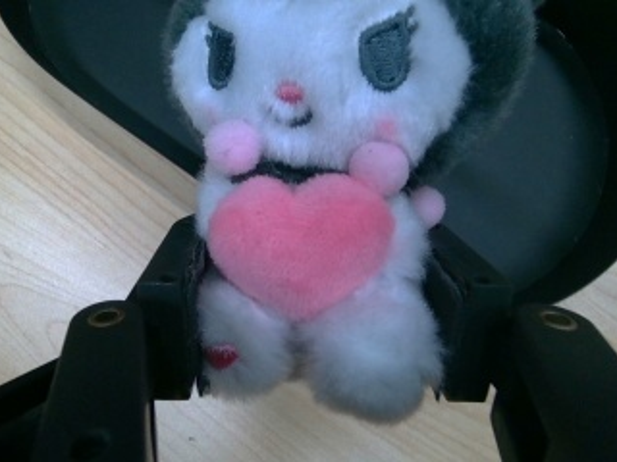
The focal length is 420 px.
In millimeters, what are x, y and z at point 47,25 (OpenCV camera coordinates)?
(-126, -99, 190)

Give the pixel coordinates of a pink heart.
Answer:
(301, 239)

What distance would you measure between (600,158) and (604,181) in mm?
11

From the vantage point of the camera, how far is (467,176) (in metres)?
0.196

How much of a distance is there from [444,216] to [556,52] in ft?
0.301

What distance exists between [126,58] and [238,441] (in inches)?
7.21

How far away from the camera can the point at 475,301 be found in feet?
0.235

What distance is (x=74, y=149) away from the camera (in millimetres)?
187

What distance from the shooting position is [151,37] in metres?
0.192

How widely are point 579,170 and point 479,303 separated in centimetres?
16.1

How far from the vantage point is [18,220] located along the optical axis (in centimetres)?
18.2

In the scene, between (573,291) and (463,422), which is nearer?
(573,291)

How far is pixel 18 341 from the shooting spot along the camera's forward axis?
0.584ft

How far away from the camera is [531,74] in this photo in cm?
20.1

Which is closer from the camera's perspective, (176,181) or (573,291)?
(573,291)

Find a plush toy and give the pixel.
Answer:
(307, 183)

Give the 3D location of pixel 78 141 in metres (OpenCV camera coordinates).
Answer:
(-0.108, -0.042, 0.187)

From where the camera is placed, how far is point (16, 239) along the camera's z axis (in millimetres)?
181
